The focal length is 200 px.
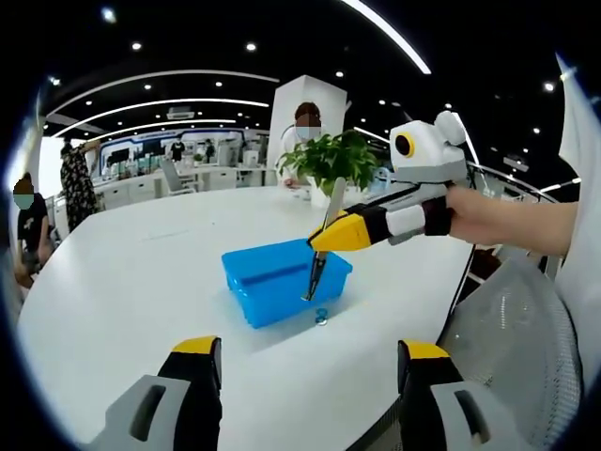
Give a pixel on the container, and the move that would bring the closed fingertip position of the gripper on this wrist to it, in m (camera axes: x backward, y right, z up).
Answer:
[273,283], offset (-0.204, -0.066, -0.005)

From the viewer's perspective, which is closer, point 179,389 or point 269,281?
point 179,389

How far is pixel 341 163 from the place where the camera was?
2.172 ft

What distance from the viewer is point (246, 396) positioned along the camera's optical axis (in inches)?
5.72

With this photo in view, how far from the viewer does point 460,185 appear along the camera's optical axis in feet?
0.50

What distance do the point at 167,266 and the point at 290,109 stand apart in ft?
10.81

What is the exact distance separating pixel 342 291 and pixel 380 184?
0.60 metres

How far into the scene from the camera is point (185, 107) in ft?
10.78

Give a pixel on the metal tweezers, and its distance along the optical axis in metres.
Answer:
(318,256), 0.177 metres

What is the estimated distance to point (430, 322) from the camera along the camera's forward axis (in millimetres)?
260

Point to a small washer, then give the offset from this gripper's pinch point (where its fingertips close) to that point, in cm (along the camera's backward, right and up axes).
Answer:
(320,319), offset (-14.4, 0.9, -4.5)

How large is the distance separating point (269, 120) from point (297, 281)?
17.493 ft

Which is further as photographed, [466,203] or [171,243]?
[171,243]

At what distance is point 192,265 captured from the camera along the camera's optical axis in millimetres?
336

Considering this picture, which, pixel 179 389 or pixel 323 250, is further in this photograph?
pixel 323 250

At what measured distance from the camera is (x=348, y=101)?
3.13 metres

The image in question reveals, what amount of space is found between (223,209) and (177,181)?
1.54 meters

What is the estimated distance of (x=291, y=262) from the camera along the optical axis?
0.36m

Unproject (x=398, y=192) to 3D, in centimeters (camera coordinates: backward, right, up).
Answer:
(-19.0, 9.2, 5.6)

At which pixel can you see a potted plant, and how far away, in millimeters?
[333, 160], 633 millimeters

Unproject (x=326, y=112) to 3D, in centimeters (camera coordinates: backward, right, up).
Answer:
(-277.3, 24.6, 222.7)
